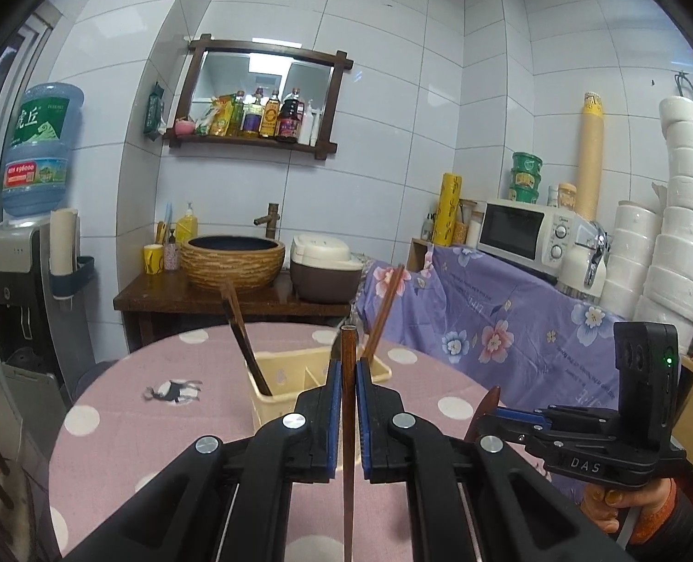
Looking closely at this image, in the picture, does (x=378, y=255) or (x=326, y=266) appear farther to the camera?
(x=378, y=255)

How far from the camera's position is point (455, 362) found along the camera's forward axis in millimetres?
995

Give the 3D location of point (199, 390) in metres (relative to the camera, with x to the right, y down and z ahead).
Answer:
(-0.247, 0.179, 0.400)

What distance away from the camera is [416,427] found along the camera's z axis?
71 millimetres

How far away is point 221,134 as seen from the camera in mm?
945

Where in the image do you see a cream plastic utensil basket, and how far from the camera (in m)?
(283, 377), 0.292 m

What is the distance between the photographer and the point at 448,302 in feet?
3.780

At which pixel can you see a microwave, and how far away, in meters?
(527, 234), 0.899 meters

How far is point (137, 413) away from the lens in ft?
0.994

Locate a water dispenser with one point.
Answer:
(21, 280)

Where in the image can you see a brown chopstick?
(347, 446)

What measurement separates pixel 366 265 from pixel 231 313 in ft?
2.913

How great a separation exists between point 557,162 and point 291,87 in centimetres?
132.0

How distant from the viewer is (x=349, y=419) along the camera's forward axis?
10.7cm

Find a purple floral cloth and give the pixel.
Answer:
[509, 317]

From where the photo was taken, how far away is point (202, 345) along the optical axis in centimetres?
53.1

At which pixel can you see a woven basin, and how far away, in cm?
(233, 262), 79.2 cm

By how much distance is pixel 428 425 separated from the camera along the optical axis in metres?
0.072

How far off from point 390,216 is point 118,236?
3.953 feet

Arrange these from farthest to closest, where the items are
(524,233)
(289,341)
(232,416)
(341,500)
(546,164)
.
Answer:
(546,164) > (524,233) > (289,341) > (232,416) > (341,500)

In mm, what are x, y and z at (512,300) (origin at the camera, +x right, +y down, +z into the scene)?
(565, 63, 846)

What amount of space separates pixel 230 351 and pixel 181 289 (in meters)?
0.431

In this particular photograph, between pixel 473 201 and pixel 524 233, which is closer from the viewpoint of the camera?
pixel 524 233
